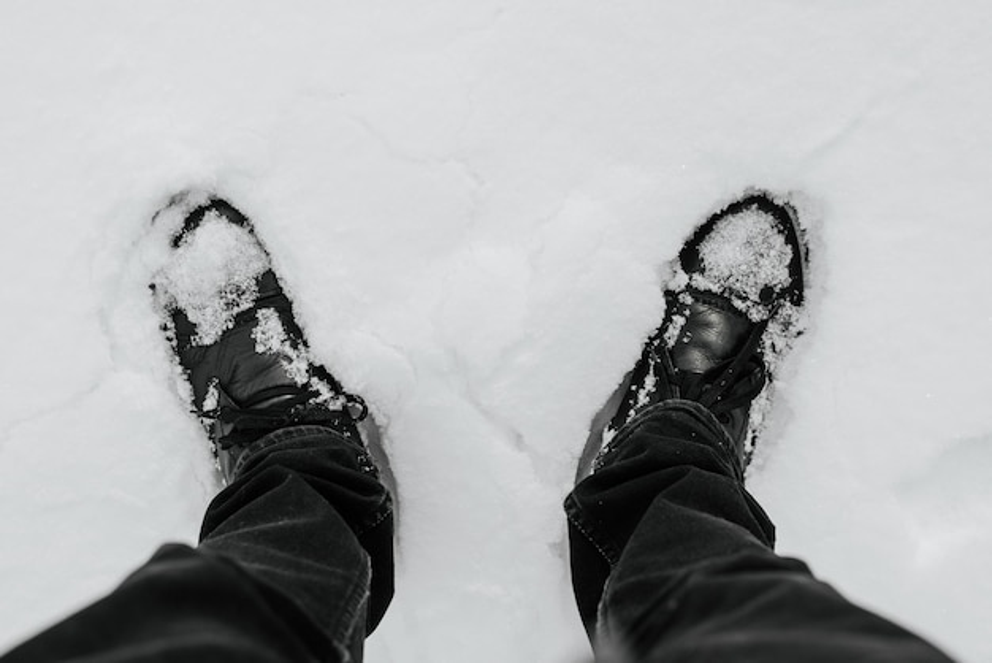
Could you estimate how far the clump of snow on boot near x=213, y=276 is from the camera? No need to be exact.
It's 84 centimetres away.
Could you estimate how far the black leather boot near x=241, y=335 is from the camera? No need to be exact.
It's 84 centimetres away.
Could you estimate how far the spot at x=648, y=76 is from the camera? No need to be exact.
It's 82 centimetres away.
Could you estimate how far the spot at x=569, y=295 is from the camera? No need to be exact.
It's 83 centimetres away.
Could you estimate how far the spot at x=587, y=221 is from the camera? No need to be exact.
It's 82 centimetres away.
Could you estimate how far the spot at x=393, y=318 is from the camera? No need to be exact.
It's 83 centimetres away.
